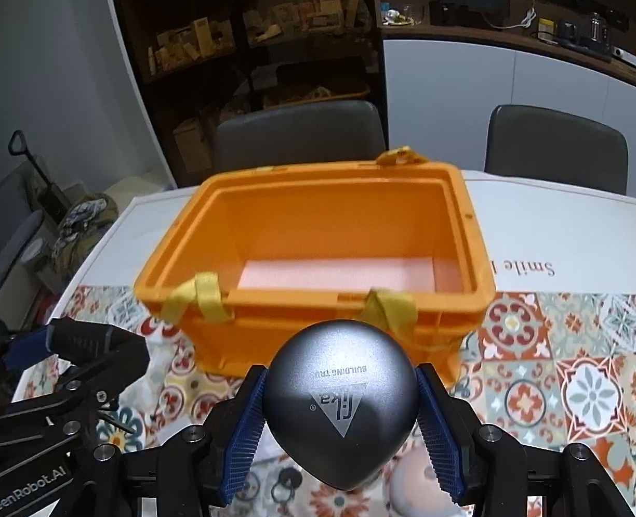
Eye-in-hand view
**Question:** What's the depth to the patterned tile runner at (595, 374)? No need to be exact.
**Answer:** approx. 10 in

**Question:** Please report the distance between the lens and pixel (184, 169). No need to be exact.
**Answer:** approx. 49 in

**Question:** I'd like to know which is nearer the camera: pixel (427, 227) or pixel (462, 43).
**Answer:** pixel (427, 227)

